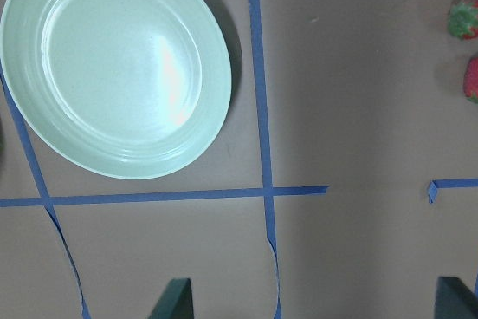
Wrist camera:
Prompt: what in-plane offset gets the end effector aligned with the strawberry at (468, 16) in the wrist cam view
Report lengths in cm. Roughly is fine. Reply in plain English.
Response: That's 13cm to the right and 14cm up.

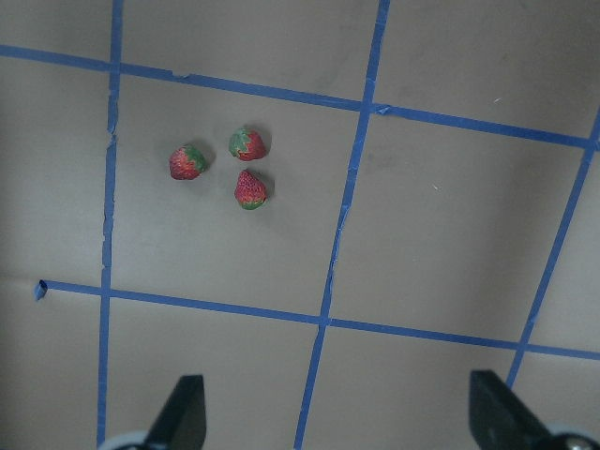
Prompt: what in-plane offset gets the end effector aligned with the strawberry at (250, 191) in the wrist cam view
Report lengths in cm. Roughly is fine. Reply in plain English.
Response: That's 6cm to the left and 6cm up.

